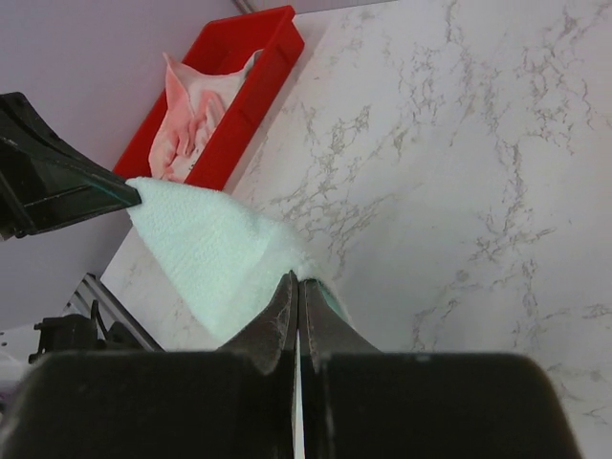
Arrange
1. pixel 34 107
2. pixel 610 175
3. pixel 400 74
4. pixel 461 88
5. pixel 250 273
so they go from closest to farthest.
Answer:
pixel 250 273
pixel 610 175
pixel 461 88
pixel 400 74
pixel 34 107

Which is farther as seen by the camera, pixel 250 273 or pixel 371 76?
pixel 371 76

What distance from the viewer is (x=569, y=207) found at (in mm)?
361

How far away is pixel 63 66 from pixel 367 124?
58.3 cm

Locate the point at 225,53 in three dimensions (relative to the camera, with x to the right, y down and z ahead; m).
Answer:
(-0.185, -0.415, 0.869)

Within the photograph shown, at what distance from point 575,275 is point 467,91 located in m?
0.27

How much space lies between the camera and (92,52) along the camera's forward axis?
0.72 m

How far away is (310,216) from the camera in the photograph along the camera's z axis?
53.9cm

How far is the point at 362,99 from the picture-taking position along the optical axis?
582mm

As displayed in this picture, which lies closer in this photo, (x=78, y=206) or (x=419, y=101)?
(x=78, y=206)

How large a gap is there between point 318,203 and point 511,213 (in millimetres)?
248

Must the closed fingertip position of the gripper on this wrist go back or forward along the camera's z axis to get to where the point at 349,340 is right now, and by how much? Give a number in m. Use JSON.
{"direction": "back", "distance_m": 0.066}

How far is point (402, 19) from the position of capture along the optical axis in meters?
0.61

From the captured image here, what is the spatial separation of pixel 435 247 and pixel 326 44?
0.47 metres

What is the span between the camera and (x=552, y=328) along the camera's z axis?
32.8cm

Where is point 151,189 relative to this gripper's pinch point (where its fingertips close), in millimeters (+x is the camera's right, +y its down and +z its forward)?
(-113, -51, 133)

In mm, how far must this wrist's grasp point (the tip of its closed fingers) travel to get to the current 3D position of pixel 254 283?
89

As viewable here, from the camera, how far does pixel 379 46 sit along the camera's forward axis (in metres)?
0.61

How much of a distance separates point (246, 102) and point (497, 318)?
0.52 metres

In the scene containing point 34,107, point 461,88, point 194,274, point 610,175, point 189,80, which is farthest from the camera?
point 189,80

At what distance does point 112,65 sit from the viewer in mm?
750

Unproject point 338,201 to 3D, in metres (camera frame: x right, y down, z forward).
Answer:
(0.048, -0.041, 0.522)

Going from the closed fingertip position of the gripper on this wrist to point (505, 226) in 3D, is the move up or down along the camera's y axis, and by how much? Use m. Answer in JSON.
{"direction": "up", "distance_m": 0.025}

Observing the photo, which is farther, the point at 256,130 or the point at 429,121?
the point at 256,130

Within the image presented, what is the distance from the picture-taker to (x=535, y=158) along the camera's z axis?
1.310 ft

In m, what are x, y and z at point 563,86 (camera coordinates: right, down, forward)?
(0.292, -0.162, 0.416)

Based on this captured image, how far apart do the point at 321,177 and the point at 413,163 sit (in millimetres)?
139
